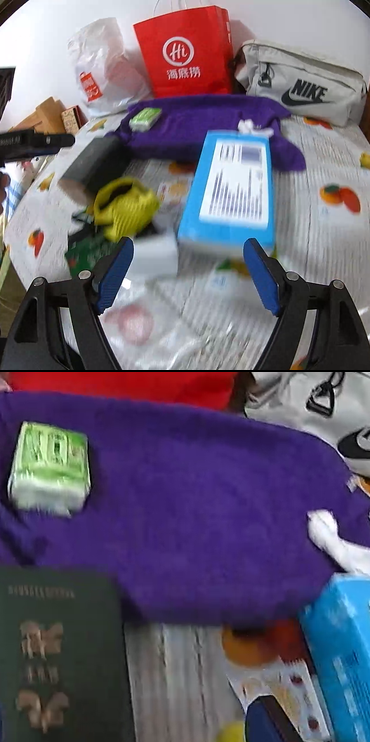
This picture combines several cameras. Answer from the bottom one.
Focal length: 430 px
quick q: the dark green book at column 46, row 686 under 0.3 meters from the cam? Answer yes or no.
yes
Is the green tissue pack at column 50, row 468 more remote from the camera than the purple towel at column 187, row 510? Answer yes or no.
no
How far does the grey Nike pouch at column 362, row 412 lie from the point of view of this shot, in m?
It's about 0.445 meters away.
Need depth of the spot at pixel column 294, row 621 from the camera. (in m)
It's 0.319 meters away.
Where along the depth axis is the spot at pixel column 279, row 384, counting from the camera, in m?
That's 0.456 meters.
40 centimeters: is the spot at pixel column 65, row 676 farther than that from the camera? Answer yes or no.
no
